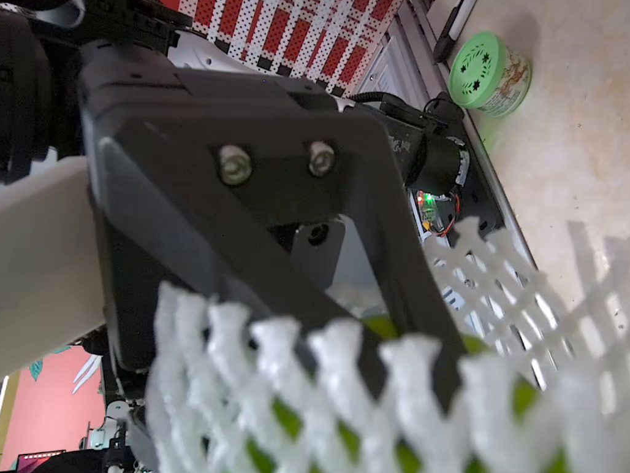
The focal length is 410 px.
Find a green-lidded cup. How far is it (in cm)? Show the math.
Position in the image: (493, 72)
Edges: (456, 56), (523, 98)
Apparent size = √((523 - 456)² + (98 - 56)²) = 79 px
Real size ≈ 8.0 cm
Depth = focal length × real size / apparent size = 410 × 8.0 / 79 = 41.5 cm
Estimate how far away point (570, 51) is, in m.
0.38
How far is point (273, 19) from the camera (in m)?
0.62
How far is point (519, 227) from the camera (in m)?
0.41
